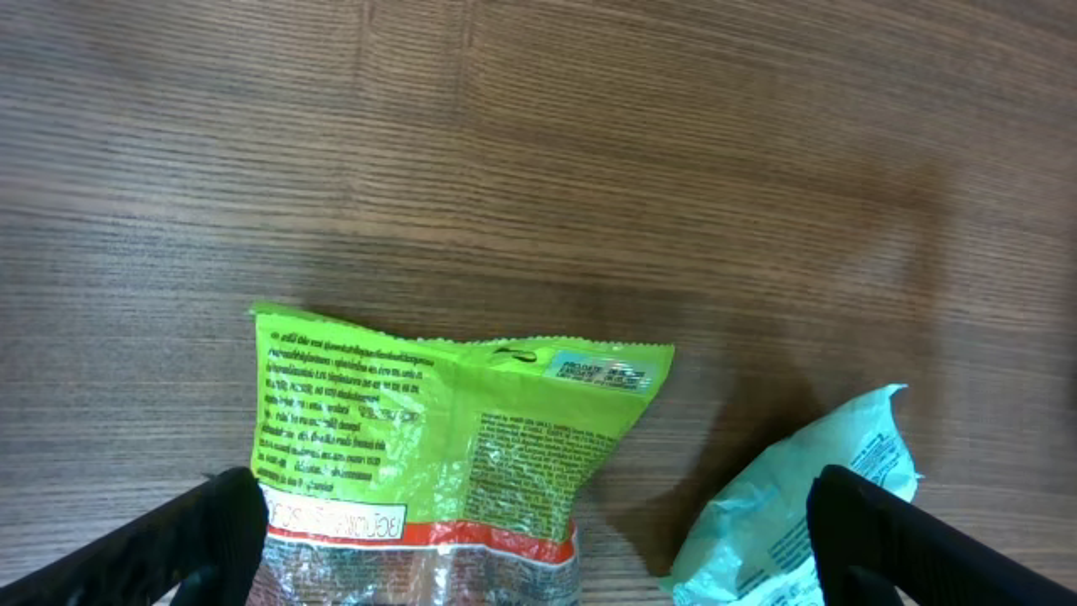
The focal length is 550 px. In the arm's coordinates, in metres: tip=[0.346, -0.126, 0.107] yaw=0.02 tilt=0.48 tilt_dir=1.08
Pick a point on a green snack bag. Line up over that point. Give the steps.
Green snack bag: pixel (435, 440)
Spot straight below the gripper: (469, 393)
Gap right in the picture ≈ -0.012 m
Gap up in the picture ≈ -0.015 m
Picture right, in the arm's axes = (cos(yaw), sin(yaw)) = (cos(0.02), sin(0.02)) = (1.000, 0.020)
Picture up, in the arm's axes = (-sin(yaw), cos(yaw)) = (-0.020, 1.000)
Move = gap right · picture right + gap up · picture up = -0.012 · (1.000, 0.020) + (-0.015) · (-0.020, 1.000) = (-0.012, -0.015) m
Goal = tip + move = (0.346, -0.126) + (-0.012, -0.015) = (0.334, -0.141) m
Distance to move = √((-0.012)² + (-0.015)²) = 0.019 m
Lined up already (within 0.02 m)? 0.019 < 0.02, so yes
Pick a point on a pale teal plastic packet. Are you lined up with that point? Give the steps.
Pale teal plastic packet: pixel (746, 563)
Spot straight below the gripper: (469, 393)
Gap right in the picture ≈ 0.109 m
Gap up in the picture ≈ -0.071 m
Picture right, in the arm's axes = (cos(yaw), sin(yaw)) = (cos(0.02), sin(0.02)) = (1.000, 0.020)
Picture up, in the arm's axes = (-sin(yaw), cos(yaw)) = (-0.020, 1.000)
Move = gap right · picture right + gap up · picture up = 0.109 · (1.000, 0.020) + (-0.071) · (-0.020, 1.000) = (0.110, -0.069) m
Goal = tip + move = (0.346, -0.126) + (0.110, -0.069) = (0.456, -0.195) m
Distance to move = √(0.110² + (-0.069)²) = 0.130 m
Lined up (within 0.02 m)? 0.130 ≥ 0.02, so no
